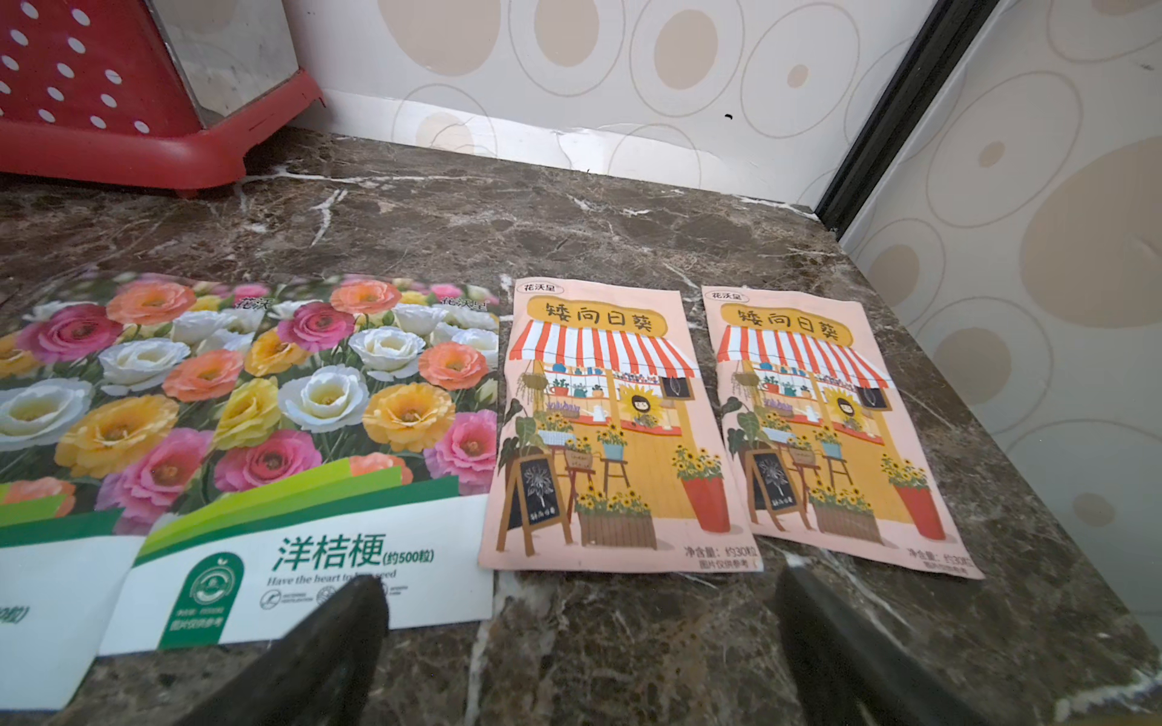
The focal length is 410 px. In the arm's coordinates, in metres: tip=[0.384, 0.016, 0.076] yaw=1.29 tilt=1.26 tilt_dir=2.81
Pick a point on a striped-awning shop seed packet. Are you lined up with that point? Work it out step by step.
Striped-awning shop seed packet: pixel (829, 464)
Where the gripper would land if it went straight down: (552, 659)
Offset right in the image ≈ 0.138 m
Offset up in the image ≈ 0.082 m
Image right, in the arm's axes = (cos(yaw), sin(yaw)) = (cos(1.29), sin(1.29)) = (0.277, 0.961)
Image up, in the arm's axes = (-sin(yaw), cos(yaw)) = (-0.961, 0.277)
Move = offset right × image right + offset up × image up = 0.138 × (0.277, 0.961) + 0.082 × (-0.961, 0.277) = (-0.041, 0.155) m
Target = tip + move = (0.384, 0.016) + (-0.041, 0.155) = (0.343, 0.171) m
Length of the move = √((-0.041)² + 0.155²) = 0.160 m
Lined up (within 0.02 m)? 0.160 ≥ 0.02, so no
